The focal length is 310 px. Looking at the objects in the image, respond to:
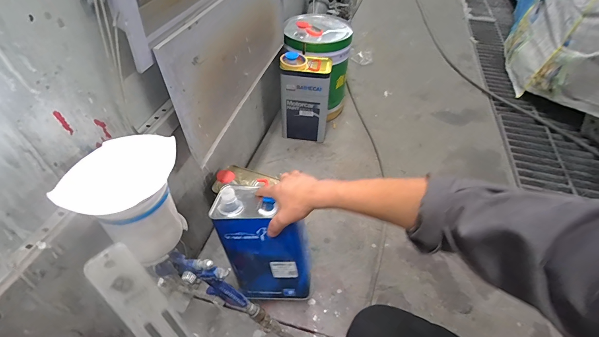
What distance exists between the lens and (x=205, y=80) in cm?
61.7

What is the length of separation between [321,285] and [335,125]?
0.706 m

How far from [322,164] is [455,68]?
1076mm

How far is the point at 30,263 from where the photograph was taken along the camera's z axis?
0.362m

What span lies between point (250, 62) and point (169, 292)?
1.929ft

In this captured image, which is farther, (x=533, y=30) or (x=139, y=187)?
(x=533, y=30)

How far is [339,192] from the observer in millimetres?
488

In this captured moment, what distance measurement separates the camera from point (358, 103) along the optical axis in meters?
1.421

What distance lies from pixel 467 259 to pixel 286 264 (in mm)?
359

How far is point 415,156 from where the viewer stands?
4.043 feet

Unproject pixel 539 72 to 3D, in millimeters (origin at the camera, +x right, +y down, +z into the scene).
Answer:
(1043, -417, 1339)

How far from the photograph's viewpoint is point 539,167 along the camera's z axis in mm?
1169

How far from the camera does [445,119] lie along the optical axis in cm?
134.4

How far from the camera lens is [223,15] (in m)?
0.644

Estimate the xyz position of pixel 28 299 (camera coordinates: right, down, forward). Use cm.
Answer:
(-35.4, 17.2, 40.3)

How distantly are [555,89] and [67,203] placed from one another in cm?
166.1

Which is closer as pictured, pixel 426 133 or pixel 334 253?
pixel 334 253

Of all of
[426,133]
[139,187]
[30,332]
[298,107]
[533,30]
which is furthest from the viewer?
[533,30]

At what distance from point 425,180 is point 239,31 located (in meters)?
0.573

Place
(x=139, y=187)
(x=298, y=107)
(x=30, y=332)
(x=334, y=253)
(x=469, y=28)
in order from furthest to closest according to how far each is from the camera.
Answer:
(x=469, y=28)
(x=298, y=107)
(x=334, y=253)
(x=30, y=332)
(x=139, y=187)

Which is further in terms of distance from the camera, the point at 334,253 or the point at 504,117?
the point at 504,117

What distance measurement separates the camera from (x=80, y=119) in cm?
42.3

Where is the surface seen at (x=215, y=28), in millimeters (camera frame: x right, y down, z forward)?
(-170, -282, 621)
